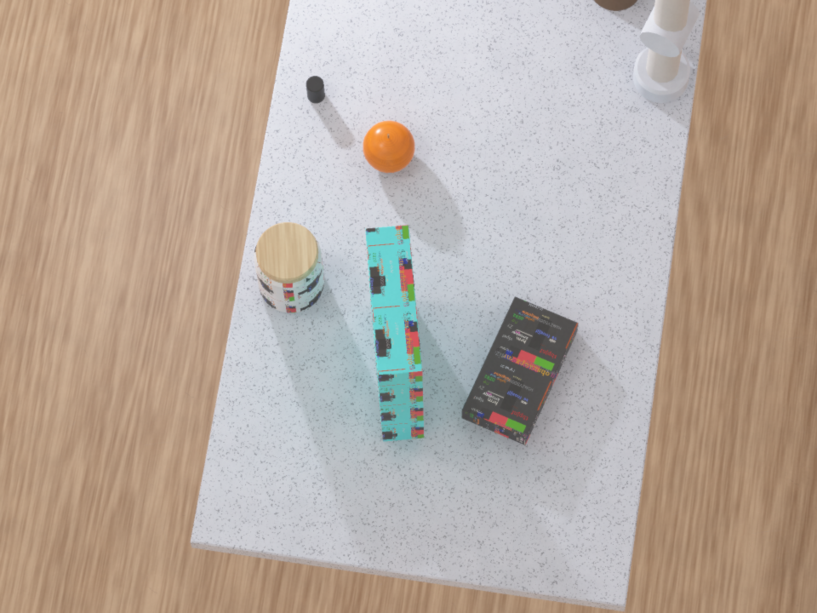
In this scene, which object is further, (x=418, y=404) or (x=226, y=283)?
(x=226, y=283)

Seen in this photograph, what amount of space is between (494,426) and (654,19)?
56.0 centimetres

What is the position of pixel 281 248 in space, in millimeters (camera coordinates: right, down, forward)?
(-162, -74, 3836)

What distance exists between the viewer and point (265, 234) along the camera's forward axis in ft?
12.608

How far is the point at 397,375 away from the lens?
3.622 metres

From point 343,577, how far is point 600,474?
3.247ft

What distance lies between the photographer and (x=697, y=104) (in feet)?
16.477

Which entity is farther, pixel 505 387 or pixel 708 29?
pixel 708 29

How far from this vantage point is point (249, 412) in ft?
12.772

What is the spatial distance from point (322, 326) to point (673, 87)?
0.567 meters

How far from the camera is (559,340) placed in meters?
3.883

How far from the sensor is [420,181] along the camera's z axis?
3.996 m

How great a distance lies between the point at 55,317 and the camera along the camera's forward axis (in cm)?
491.1

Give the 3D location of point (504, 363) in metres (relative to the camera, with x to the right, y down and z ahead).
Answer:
(0.123, 0.074, 3.873)

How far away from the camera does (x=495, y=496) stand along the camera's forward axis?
385.1 centimetres

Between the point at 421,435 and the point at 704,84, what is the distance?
1.371 m
